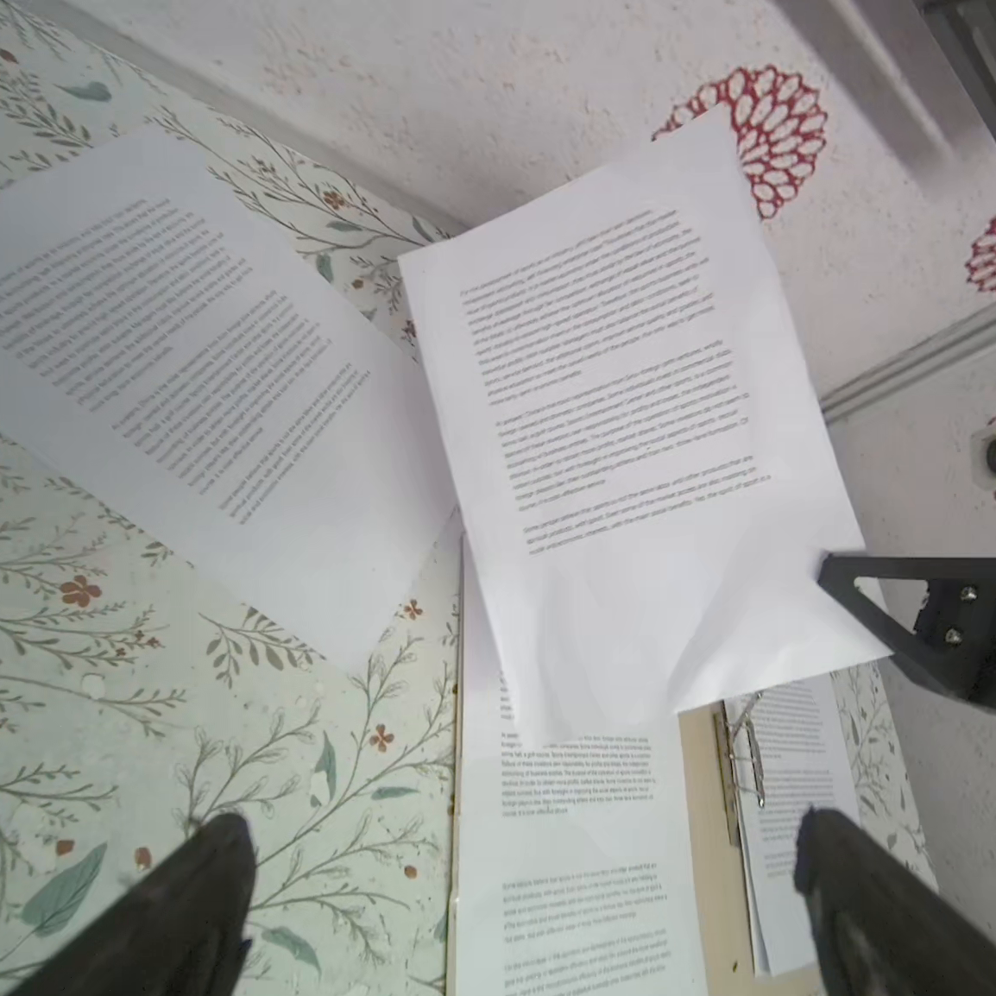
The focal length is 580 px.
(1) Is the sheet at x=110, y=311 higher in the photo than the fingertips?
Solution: yes
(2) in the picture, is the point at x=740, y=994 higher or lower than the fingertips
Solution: lower
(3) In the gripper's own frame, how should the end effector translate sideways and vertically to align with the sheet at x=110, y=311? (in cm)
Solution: left by 23.3; up by 3.7
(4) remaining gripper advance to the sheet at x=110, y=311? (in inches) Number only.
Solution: 11.0
